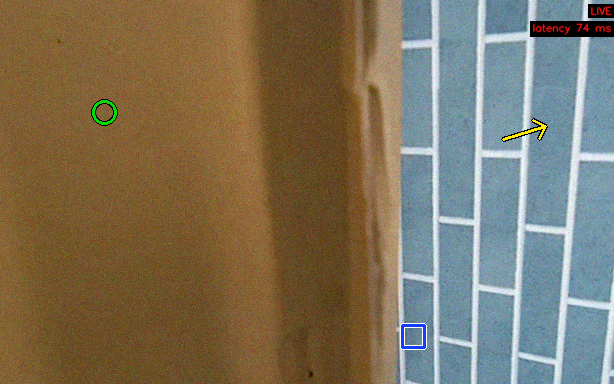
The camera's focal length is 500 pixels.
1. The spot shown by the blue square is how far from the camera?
531 mm
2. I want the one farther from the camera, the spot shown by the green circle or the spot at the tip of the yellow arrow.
the spot at the tip of the yellow arrow
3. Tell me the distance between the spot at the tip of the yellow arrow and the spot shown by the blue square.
249 mm
